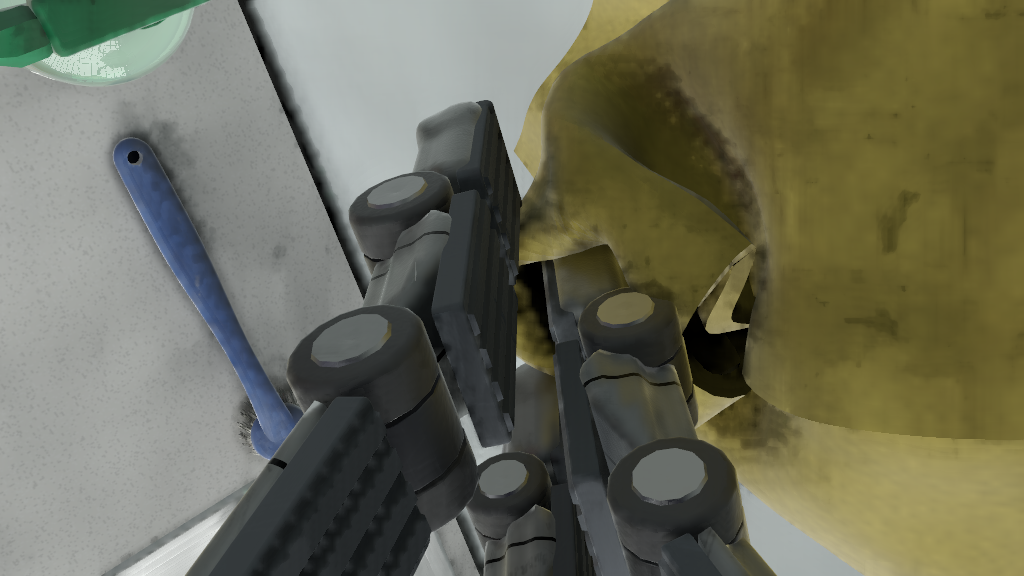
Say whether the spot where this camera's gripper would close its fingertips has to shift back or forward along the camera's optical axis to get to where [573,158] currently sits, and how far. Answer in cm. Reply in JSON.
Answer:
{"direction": "back", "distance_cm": 1.8}

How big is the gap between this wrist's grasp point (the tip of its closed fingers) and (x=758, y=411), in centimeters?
3.9

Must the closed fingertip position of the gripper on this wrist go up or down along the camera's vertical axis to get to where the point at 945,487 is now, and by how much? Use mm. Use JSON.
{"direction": "down", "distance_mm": 21}

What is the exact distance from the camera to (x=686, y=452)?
104mm

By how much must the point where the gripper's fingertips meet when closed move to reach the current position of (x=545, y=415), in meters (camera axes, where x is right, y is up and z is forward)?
(-0.001, -0.016, 0.007)

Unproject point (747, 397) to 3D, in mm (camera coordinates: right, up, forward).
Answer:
(43, -20, 162)

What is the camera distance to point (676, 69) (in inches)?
5.31

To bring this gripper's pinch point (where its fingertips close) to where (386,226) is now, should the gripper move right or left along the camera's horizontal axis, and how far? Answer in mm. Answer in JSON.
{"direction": "left", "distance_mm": 23}

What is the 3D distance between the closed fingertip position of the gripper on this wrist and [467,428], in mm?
511

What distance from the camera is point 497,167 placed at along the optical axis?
141 millimetres

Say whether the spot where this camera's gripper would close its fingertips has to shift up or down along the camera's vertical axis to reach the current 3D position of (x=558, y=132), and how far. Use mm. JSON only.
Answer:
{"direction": "up", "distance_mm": 31}

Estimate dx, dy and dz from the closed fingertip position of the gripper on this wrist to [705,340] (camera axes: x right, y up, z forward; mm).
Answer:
(27, -2, 3)

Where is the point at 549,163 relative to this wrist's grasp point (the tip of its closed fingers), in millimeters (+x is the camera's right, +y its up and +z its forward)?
(-1, 28, -6)

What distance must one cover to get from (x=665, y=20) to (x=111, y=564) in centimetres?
61.7

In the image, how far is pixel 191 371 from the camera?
0.616 m

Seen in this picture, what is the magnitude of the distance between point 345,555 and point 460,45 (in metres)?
0.326

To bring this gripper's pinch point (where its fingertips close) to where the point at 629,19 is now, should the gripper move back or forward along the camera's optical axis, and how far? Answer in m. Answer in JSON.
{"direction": "forward", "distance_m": 0.065}

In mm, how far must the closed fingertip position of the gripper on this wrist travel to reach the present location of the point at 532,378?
20

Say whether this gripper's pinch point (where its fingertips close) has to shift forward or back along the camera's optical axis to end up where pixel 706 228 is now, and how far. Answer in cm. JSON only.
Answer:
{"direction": "back", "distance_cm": 2.7}
